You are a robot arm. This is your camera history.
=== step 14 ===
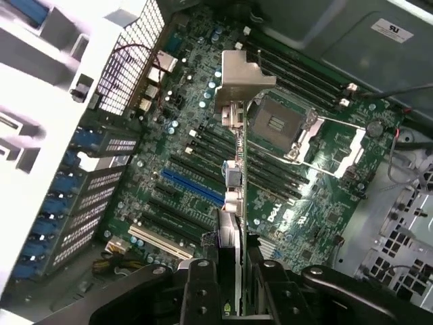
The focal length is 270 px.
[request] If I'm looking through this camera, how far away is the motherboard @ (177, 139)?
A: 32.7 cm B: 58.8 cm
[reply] A
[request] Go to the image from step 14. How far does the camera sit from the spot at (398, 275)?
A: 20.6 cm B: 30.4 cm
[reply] B
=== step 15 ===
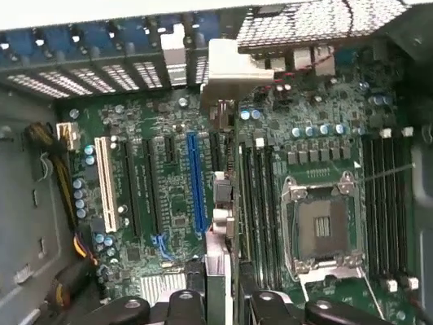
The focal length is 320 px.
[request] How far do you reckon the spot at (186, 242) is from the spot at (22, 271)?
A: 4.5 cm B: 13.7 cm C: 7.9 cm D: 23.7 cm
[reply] B
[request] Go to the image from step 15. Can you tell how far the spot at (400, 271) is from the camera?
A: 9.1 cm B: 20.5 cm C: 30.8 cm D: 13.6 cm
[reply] C
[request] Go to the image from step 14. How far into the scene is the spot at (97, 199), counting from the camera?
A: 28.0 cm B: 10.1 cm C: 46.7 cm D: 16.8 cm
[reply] A
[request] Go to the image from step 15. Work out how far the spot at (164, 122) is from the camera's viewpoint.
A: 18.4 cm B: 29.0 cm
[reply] B
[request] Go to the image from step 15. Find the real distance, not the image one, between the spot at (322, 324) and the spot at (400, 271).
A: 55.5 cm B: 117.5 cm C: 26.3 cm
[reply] C
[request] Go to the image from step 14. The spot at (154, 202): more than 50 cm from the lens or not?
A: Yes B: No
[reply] B
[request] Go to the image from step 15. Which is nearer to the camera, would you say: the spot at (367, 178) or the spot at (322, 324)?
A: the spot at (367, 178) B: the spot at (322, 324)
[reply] B
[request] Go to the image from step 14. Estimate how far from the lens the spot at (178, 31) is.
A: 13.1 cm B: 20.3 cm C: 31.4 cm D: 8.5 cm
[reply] C
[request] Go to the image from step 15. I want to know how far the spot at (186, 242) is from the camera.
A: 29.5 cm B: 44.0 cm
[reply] A
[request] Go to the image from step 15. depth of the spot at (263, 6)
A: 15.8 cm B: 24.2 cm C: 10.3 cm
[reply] A
